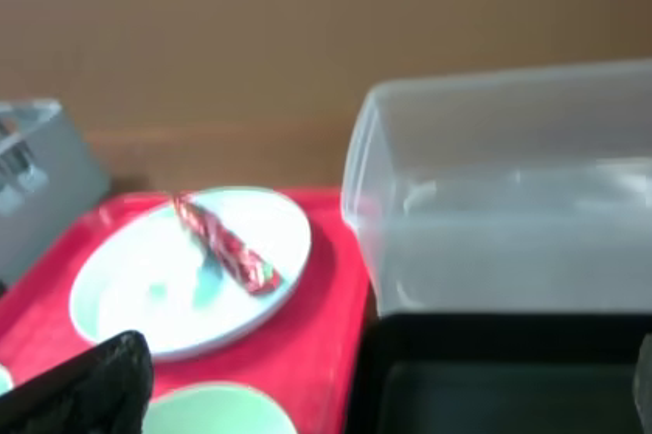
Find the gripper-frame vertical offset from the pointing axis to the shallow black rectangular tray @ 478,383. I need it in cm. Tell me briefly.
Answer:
Go 17.0 cm down.
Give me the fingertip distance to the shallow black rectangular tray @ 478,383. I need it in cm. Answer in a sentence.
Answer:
Distance from the claw tips to the shallow black rectangular tray @ 478,383 is estimated at 23.2 cm.
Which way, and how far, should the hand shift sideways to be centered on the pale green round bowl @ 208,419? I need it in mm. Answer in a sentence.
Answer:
The sideways correction needed to align the end effector with the pale green round bowl @ 208,419 is 100 mm left.
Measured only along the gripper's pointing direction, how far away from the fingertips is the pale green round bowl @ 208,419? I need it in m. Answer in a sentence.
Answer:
The axial distance from the jaws to the pale green round bowl @ 208,419 is 0.119 m.
